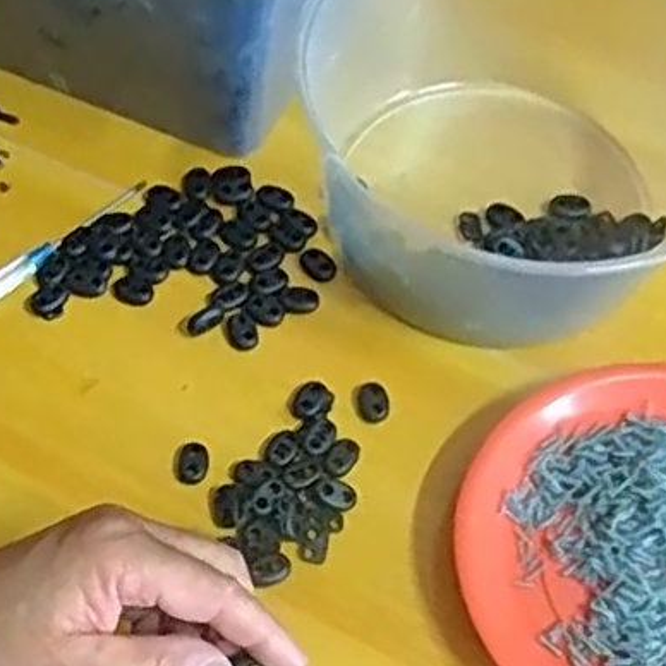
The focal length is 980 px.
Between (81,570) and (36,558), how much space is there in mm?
17

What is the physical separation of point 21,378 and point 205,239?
12.9cm

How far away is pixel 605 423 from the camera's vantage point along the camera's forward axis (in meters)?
0.506

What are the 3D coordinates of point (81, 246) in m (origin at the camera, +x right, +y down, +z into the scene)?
(-0.140, -0.047, 0.548)

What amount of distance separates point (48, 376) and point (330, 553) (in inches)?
6.92

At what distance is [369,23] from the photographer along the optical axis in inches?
22.75

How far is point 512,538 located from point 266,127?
27.2 cm

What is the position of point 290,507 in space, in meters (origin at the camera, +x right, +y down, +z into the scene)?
(-0.020, 0.084, 0.470)

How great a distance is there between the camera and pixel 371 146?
0.612m

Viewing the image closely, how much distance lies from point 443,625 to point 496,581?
0.108 ft

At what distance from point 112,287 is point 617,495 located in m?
0.280

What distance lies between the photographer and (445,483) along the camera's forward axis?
0.499 meters

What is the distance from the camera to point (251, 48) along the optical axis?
52.4 centimetres

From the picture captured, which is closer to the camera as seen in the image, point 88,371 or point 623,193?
point 88,371

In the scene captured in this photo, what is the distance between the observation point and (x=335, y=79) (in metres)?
0.587

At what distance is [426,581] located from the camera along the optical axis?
1.551 feet

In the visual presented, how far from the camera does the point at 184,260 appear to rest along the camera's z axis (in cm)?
55.1

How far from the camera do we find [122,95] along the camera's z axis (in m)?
0.615

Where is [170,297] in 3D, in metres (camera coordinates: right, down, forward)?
(-0.089, -0.018, 0.538)
